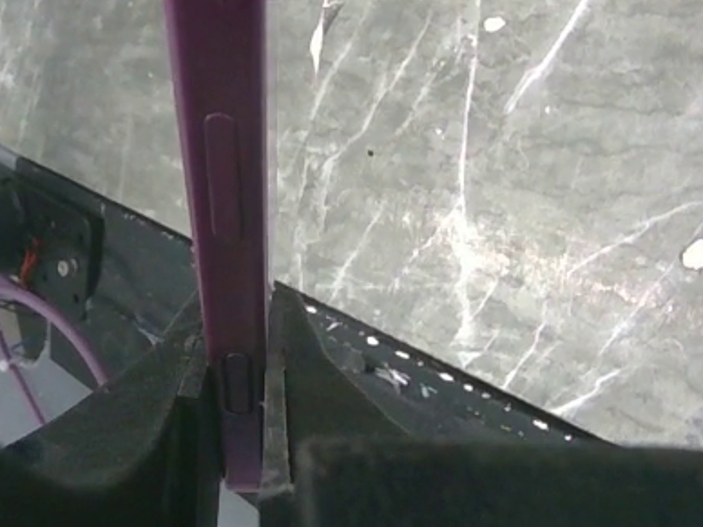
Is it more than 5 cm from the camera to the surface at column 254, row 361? Yes
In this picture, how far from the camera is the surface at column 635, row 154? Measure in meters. That's 0.264 m.
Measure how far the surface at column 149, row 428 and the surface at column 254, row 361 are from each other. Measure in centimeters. They're about 2.4 cm apart.
